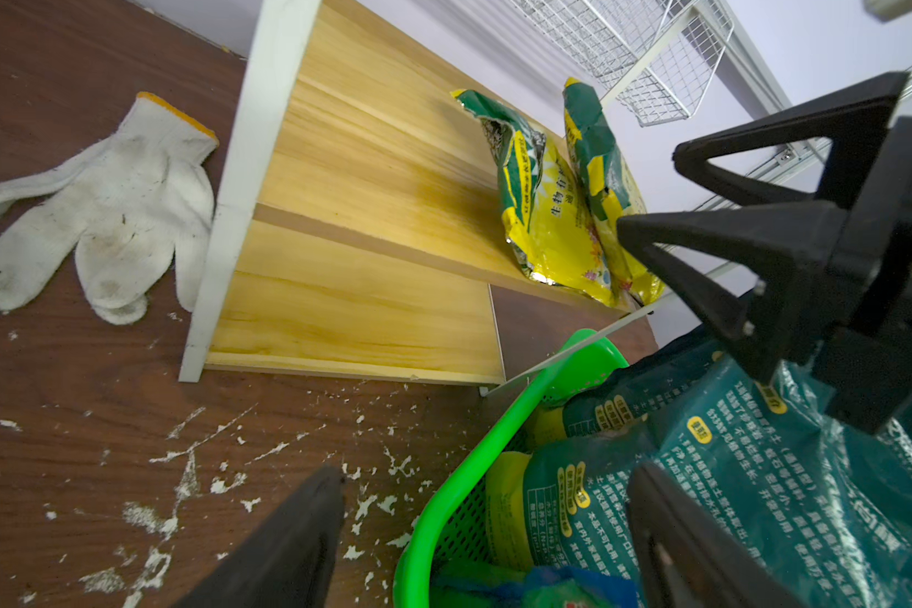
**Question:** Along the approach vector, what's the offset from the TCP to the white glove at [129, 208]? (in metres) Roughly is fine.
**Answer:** 0.21 m more.

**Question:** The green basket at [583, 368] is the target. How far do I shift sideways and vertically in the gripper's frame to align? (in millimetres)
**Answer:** It's 133 mm right and 228 mm down.

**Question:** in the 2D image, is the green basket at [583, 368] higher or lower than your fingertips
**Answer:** The green basket at [583, 368] is higher in the 2D image.

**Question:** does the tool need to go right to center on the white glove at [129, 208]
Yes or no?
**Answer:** no

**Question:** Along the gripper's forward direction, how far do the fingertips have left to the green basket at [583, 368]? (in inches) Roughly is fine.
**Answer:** Roughly 12 in.

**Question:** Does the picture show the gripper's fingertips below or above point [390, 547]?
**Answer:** In the picture, the gripper's fingertips are above point [390, 547].

